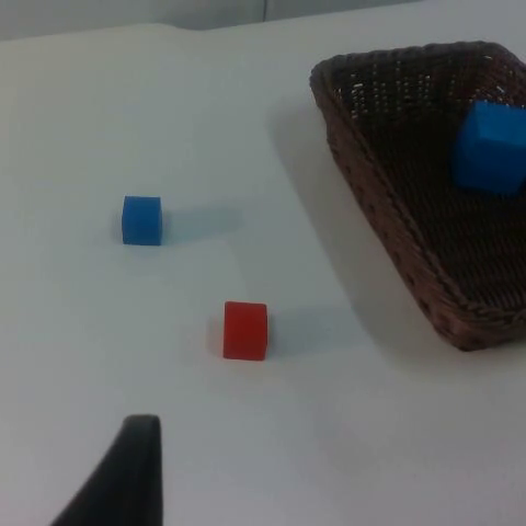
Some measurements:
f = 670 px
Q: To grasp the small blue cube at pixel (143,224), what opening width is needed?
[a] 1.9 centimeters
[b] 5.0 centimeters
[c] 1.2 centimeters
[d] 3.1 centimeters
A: d
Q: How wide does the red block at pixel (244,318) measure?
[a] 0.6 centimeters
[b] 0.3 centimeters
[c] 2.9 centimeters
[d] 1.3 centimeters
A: c
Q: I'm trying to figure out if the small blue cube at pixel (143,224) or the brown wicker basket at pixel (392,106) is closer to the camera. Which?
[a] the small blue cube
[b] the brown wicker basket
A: a
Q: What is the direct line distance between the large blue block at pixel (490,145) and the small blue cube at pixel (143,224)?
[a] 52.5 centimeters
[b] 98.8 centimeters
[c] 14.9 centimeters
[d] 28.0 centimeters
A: d
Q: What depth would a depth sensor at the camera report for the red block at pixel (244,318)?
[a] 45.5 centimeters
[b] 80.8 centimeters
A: a
